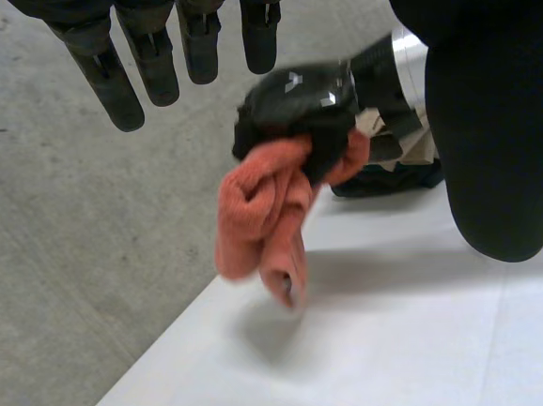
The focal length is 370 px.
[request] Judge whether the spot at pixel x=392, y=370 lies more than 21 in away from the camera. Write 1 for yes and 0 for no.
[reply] 0
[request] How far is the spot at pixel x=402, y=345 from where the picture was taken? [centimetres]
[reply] 35.4 cm from the camera.
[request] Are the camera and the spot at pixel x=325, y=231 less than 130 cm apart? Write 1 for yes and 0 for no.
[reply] 1
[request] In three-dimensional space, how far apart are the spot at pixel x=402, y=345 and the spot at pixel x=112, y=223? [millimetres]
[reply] roughly 515 mm
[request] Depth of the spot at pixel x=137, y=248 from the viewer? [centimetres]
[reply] 67.4 cm or so.
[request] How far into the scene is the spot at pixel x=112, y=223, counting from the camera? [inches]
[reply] 25.6 in from the camera.
